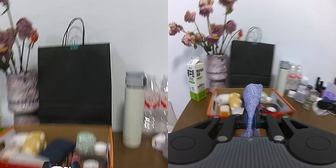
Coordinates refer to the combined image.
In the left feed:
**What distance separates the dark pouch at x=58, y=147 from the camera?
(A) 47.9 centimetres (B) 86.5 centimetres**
(A)

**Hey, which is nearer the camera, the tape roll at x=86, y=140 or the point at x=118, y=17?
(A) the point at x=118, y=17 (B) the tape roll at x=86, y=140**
(B)

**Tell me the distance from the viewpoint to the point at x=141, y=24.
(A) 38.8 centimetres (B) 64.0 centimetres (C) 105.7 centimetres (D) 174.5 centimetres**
(B)

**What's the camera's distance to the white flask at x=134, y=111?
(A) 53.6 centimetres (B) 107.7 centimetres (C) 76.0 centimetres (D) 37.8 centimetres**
(A)

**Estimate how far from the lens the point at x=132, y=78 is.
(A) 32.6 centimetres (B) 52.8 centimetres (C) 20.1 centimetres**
(B)

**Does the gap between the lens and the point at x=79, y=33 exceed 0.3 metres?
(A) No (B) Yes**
(B)

